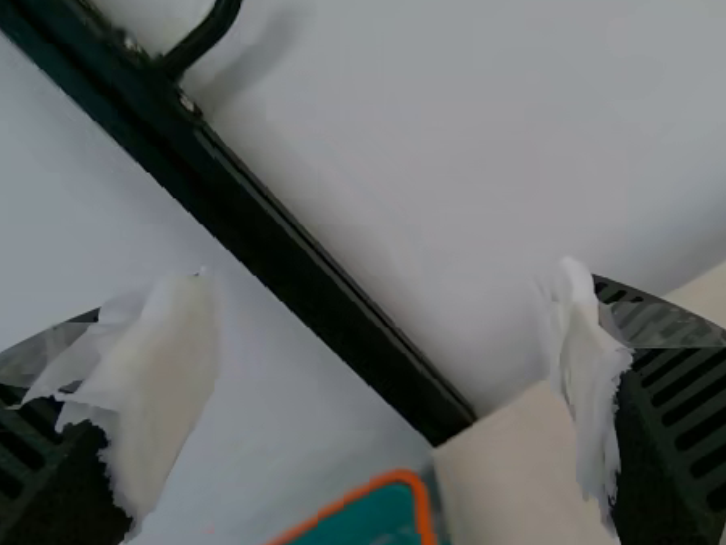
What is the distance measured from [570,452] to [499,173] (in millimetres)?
218

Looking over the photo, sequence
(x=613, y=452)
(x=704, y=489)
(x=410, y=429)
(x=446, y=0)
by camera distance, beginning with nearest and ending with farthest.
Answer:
(x=704, y=489) → (x=613, y=452) → (x=446, y=0) → (x=410, y=429)

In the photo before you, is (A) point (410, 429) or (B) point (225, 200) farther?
(A) point (410, 429)

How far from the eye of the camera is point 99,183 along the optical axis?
478 millimetres

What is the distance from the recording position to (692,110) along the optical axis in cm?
46.7

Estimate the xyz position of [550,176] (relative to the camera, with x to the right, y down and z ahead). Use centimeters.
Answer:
(14.8, -7.6, 48.8)

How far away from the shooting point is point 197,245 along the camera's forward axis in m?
0.501

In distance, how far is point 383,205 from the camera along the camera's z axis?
19.46 inches

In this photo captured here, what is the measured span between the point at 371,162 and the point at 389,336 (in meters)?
0.140

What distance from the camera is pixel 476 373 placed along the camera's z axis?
56.6cm

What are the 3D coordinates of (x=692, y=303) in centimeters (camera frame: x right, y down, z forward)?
(26.5, 2.5, 48.2)

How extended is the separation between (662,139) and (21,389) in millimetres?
490

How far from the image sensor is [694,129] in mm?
474

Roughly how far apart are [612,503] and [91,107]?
39.9cm

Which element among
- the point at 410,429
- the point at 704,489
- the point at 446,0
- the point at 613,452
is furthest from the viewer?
the point at 410,429

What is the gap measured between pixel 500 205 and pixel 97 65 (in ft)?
0.973

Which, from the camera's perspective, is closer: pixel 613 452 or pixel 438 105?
pixel 613 452

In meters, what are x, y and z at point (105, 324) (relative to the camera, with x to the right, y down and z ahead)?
(-0.044, 0.009, 0.111)

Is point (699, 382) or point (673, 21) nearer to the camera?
point (699, 382)

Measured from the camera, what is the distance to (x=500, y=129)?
1.546 feet

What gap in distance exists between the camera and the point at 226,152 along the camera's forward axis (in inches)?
18.01

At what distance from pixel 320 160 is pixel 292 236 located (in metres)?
0.062

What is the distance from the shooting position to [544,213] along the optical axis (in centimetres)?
50.1
